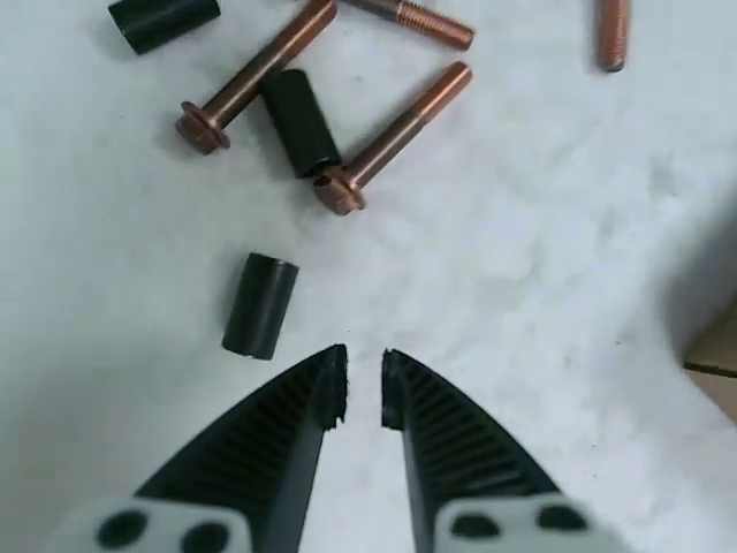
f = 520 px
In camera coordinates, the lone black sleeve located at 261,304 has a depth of 17.0 cm.
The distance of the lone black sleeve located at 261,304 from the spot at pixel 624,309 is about 13.1 cm.
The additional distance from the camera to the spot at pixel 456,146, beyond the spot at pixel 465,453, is 9.8 cm.
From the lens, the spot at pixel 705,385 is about 18.8 cm away.
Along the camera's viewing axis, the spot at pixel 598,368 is 19.1 cm out.
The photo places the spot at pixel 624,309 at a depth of 19.3 cm.
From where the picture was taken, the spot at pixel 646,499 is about 19.0 cm away.
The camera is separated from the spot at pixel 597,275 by 19.2 cm.
